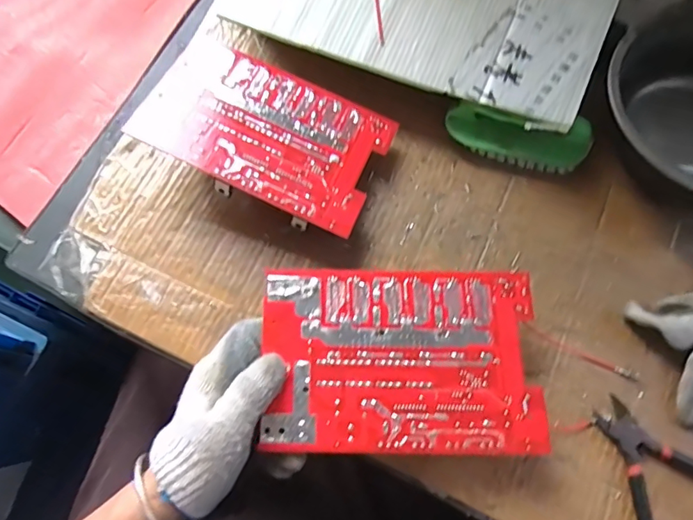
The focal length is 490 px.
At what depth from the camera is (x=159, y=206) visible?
428mm

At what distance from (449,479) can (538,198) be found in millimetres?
249

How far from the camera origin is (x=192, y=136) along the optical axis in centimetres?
38.5

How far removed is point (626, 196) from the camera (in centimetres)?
45.2

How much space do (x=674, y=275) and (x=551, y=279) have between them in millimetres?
100

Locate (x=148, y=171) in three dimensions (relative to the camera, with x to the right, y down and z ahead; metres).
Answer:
(-0.181, -0.080, 0.439)

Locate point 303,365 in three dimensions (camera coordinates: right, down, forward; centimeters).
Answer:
(-3.1, 7.5, 35.0)

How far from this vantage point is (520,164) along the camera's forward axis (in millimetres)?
455

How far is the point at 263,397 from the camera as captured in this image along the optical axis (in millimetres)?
320

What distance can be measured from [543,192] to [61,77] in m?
0.53

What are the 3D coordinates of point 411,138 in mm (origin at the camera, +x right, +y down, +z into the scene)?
(59, -113, 461)

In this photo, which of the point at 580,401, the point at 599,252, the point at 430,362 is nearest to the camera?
the point at 430,362

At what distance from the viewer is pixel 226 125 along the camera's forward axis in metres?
0.40

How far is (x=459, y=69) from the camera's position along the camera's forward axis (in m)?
0.43

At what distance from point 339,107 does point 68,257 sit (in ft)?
0.88

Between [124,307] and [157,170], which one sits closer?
[124,307]

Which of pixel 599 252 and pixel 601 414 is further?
pixel 599 252

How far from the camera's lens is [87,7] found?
58.9 cm

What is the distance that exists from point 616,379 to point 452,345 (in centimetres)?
14.3

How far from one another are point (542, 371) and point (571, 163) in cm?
18.6

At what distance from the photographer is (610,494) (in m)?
0.37

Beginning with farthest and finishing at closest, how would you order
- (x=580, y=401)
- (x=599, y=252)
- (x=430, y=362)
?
1. (x=599, y=252)
2. (x=580, y=401)
3. (x=430, y=362)

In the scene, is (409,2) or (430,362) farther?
(409,2)
